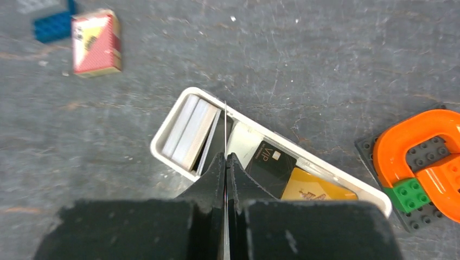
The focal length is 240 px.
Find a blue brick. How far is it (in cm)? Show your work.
Position in the image: (51, 27)
Opposite edges: (35, 38), (77, 12)
Size in the image = √((77 − 35)² + (38 − 12)²) = 49 px
Physical size ≈ 7.8 cm
Depth = focal length × physical size ÷ size in the image = 240 × 7.8 ÷ 49 = 38.2 cm
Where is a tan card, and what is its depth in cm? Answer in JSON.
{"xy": [317, 189], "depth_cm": 30.3}
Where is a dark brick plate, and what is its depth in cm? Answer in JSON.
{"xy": [428, 146], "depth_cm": 30.1}
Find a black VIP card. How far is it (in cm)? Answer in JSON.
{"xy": [270, 166], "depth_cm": 31.1}
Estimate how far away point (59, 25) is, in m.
0.376
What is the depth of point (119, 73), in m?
0.373
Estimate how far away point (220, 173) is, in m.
0.107
